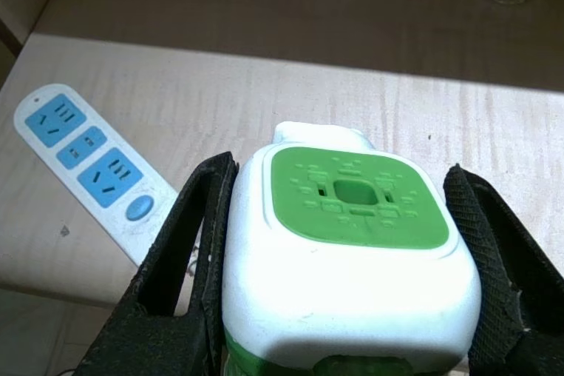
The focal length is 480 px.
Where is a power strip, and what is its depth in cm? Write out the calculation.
Location: (87, 160)
Opposite edges: (70, 191), (125, 141)
Size in the image = sqrt((125 - 70)^2 + (191 - 141)^2) = 74 px
True size ≈ 5.5 cm
Depth = focal length * true size / size in the image = 480 * 5.5 / 74 = 35.7 cm
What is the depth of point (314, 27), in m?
0.412
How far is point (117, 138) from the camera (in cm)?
37.1
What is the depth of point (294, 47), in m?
0.405
